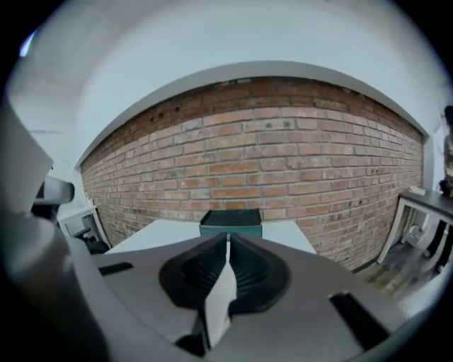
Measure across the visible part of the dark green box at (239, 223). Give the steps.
Actual size ≈ 24.5 cm
Edge pixels: (199, 223), (261, 223)
Size in pixels = 261 - 199 = 62 px
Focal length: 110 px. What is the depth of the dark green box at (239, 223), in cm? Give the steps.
Depth = focal length × actual size / size in pixels = 110 × 24.5 / 62 = 43.5 cm
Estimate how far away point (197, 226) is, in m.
0.527
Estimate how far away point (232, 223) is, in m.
0.404
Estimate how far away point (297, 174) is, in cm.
43.9
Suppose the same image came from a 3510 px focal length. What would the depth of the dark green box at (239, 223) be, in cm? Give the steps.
Depth = focal length × actual size / size in pixels = 3510 × 24.5 / 62 = 1387.0 cm
